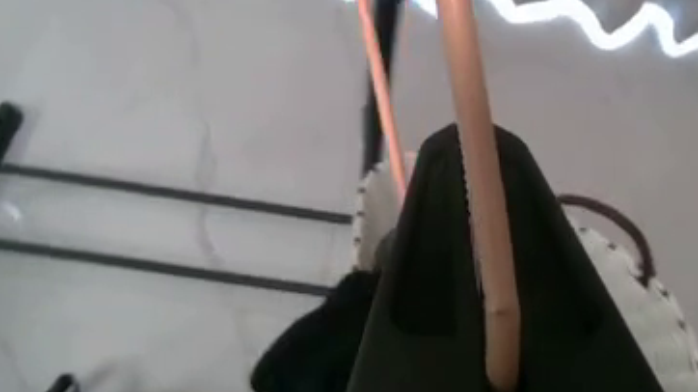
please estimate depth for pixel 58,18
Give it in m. 1.3
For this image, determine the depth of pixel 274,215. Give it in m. 1.2
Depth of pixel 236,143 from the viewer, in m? 1.3
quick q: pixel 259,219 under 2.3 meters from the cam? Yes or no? yes
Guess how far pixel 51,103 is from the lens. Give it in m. 1.3
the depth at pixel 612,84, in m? 1.3
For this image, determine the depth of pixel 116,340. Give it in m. 1.1
